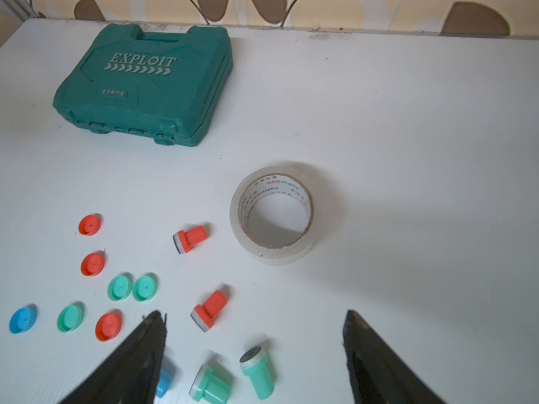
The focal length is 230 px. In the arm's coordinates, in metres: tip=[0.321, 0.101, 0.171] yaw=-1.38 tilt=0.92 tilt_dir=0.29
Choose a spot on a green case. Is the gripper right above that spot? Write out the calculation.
Green case: pixel (144, 85)
Where the gripper would land: (273, 320)
Error right in the picture ≈ -0.177 m
Error up in the picture ≈ 0.287 m
Picture right, in the arm's axes = (cos(yaw), sin(yaw)) = (cos(-1.38), sin(-1.38)) = (0.190, -0.982)
Picture up, in the arm's axes = (-sin(yaw), cos(yaw)) = (0.982, 0.190)
Move = error right · picture right + error up · picture up = -0.177 · (0.190, -0.982) + 0.287 · (0.982, 0.190) = (0.248, 0.228) m
Target = tip + move = (0.321, 0.101) + (0.248, 0.228) = (0.569, 0.329) m
Distance to move = √(0.248² + 0.228²) = 0.337 m
Lined up (within 0.02 m)? 0.337 ≥ 0.02, so no
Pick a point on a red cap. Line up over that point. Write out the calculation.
Red cap: pixel (90, 223)
Where the gripper would land: (273, 320)
Error right in the picture ≈ -0.251 m
Error up in the picture ≈ 0.110 m
Picture right, in the arm's axes = (cos(yaw), sin(yaw)) = (cos(-1.38), sin(-1.38)) = (0.190, -0.982)
Picture up, in the arm's axes = (-sin(yaw), cos(yaw)) = (0.982, 0.190)
Move = error right · picture right + error up · picture up = -0.251 · (0.190, -0.982) + 0.110 · (0.982, 0.190) = (0.060, 0.267) m
Target = tip + move = (0.321, 0.101) + (0.060, 0.267) = (0.381, 0.368) m
Distance to move = √(0.060² + 0.267²) = 0.274 m
Lined up before the move (within 0.02 m)? 0.274 ≥ 0.02, so no
